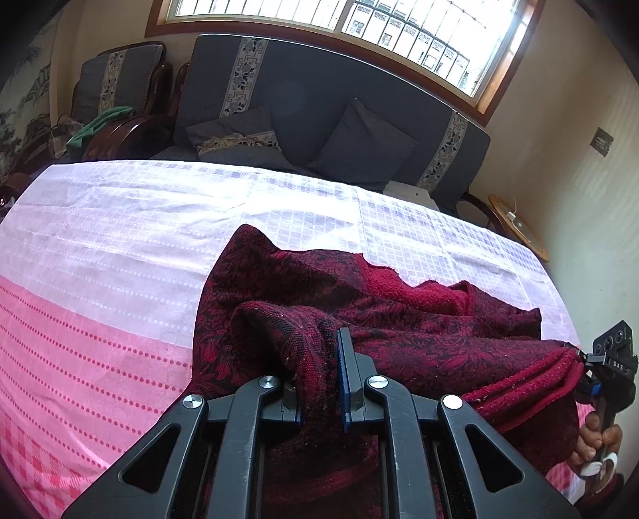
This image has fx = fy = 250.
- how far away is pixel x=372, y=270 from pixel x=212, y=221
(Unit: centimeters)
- Around 19 cm, point to point.
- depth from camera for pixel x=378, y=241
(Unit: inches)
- Around 13 in.
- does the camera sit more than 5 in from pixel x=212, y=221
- yes
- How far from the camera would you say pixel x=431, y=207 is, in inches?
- Approximately 44 in.
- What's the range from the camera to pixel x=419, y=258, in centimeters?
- Somewhere near 33 cm.
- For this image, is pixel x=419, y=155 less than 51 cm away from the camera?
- no
